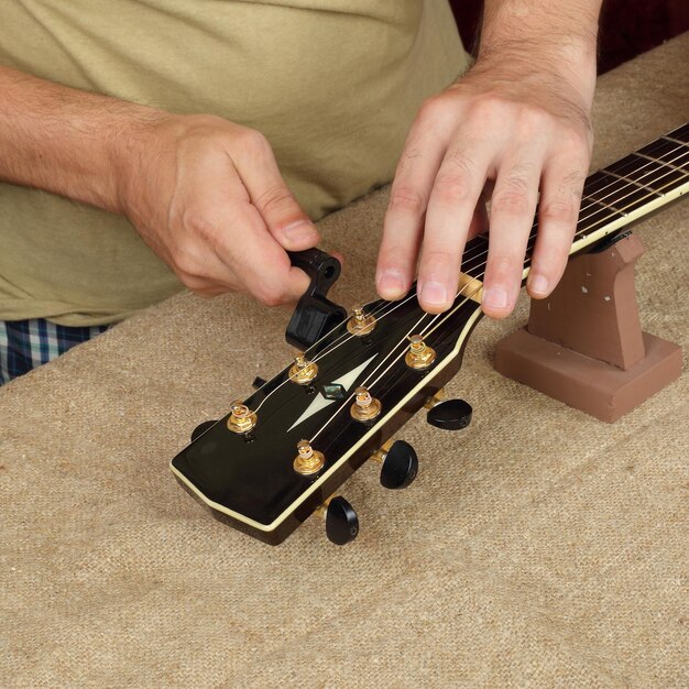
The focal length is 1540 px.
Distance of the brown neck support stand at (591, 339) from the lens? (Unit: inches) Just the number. 38.3
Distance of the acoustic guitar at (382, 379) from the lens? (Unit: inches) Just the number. 34.5
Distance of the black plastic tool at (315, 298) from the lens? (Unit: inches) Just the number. 36.4
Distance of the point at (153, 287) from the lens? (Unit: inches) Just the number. 49.0
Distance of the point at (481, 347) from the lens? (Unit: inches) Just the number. 40.3
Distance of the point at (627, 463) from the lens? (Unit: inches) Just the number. 36.0
